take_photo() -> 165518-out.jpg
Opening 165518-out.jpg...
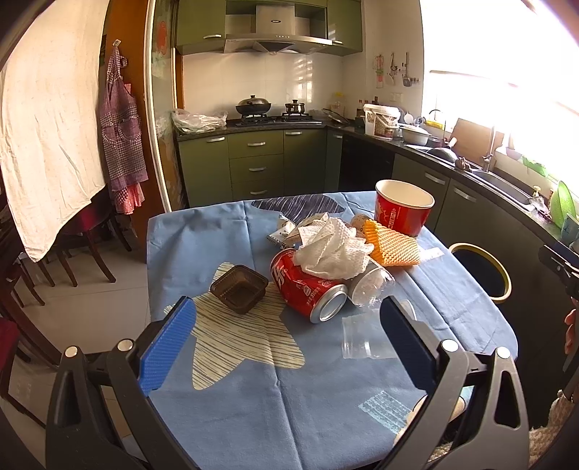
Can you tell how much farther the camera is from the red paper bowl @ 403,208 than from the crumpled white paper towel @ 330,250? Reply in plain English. Looks like 0.077 m.
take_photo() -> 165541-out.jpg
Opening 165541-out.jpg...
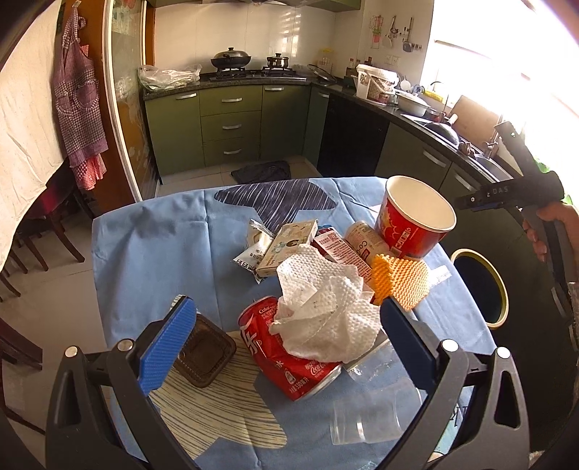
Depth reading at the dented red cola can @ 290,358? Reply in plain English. Roughly 0.184 m from the viewpoint.
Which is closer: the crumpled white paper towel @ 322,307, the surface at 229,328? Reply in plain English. The crumpled white paper towel @ 322,307 is the nearer one.
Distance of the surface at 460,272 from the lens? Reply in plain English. 0.480 m.
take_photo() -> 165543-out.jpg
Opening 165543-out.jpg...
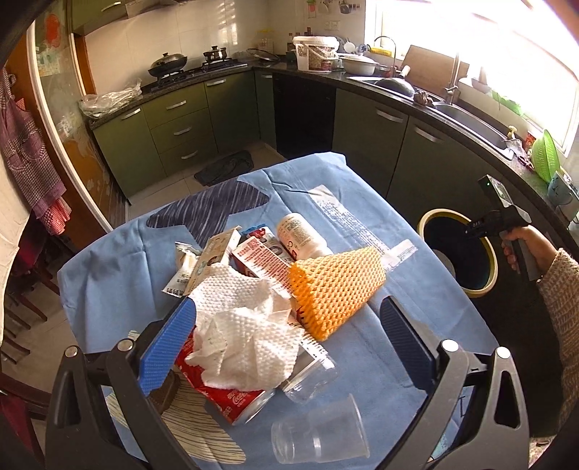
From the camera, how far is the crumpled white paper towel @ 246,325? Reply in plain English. 0.163 m.
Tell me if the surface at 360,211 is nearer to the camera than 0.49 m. Yes.
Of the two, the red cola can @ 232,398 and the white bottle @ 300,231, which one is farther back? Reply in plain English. My answer is the white bottle.
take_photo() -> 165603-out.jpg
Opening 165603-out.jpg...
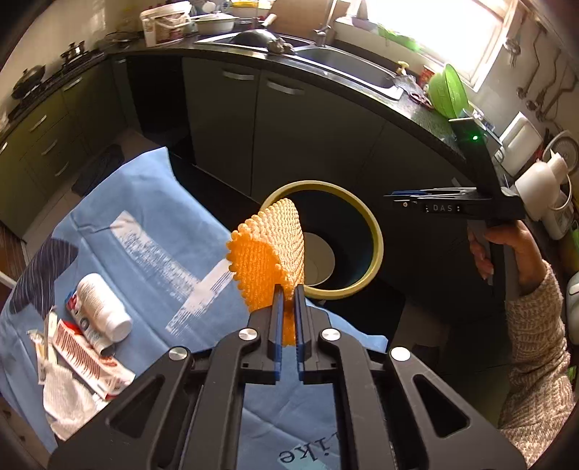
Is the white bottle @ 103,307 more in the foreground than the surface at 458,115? Yes.
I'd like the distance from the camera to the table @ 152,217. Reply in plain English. It's about 0.287 m away.
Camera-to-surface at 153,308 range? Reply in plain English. The camera is 0.232 m from the surface at 153,308.
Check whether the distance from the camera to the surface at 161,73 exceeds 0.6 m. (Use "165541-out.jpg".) Yes.
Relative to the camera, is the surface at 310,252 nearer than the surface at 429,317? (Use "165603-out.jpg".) Yes.
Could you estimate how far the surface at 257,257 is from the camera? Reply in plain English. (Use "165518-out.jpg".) Roughly 0.407 m from the viewpoint.
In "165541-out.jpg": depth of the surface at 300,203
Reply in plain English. It's roughly 0.417 m from the lens.
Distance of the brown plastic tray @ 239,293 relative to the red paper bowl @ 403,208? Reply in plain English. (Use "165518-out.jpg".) I'd say 0.322 m.
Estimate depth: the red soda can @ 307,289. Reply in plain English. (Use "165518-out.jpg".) Somewhere near 0.272 m.
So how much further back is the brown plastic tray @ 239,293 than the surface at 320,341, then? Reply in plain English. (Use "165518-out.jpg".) It's 0.068 m deeper.
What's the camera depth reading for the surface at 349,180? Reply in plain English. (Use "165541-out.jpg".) About 0.461 m from the camera.
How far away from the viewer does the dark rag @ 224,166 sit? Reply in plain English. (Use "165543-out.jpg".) Somewhere near 1.739 m.
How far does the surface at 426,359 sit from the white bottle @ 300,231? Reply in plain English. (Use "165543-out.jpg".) Approximately 0.240 m.
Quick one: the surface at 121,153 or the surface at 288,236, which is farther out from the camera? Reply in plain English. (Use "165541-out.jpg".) I'd go with the surface at 121,153.
